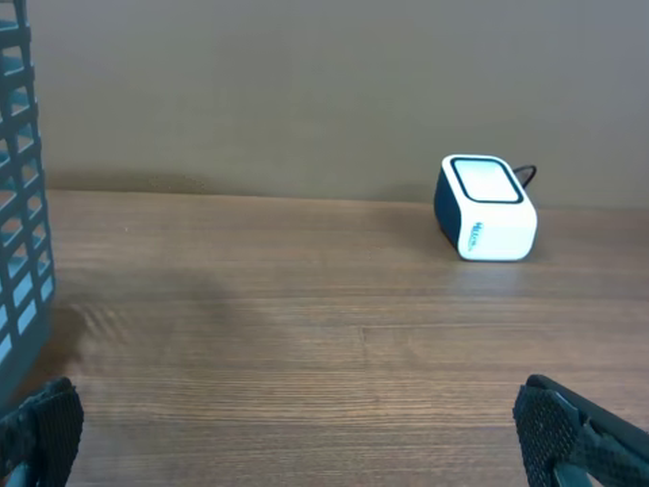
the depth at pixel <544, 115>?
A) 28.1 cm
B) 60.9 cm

B

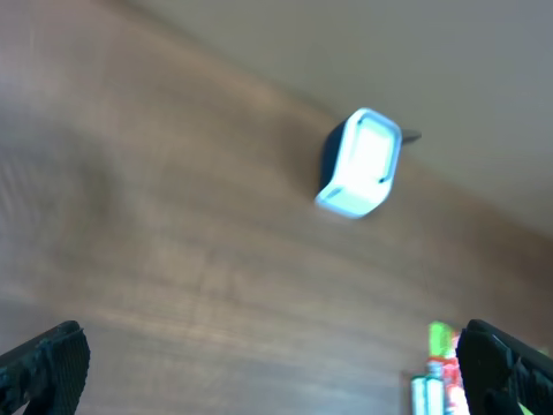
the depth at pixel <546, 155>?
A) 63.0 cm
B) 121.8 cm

A

